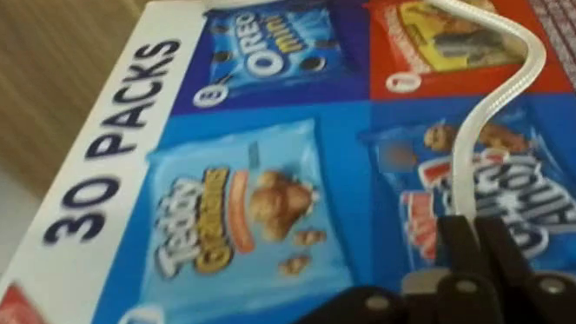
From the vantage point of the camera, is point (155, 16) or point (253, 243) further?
point (155, 16)

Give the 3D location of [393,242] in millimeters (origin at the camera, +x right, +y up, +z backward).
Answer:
(31, -24, -187)

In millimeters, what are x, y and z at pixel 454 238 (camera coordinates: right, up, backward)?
(40, -18, -150)

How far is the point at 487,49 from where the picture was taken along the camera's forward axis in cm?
26.5

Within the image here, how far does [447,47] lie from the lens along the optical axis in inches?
10.66

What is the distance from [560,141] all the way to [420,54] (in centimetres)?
8.1

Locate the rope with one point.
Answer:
[463, 178]

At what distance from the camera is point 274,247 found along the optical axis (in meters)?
0.20

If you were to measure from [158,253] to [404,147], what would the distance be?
89mm

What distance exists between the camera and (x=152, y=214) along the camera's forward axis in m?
0.22

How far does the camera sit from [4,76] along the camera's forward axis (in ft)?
1.39

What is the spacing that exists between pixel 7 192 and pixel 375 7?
1.092 ft

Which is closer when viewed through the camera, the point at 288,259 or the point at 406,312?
the point at 406,312

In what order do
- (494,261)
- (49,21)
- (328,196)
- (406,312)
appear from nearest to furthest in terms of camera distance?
(406,312), (494,261), (328,196), (49,21)

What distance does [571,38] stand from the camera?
0.879 ft

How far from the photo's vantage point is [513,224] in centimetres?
18.3

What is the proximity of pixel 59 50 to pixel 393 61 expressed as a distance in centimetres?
22.7

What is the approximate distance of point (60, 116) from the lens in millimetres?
437
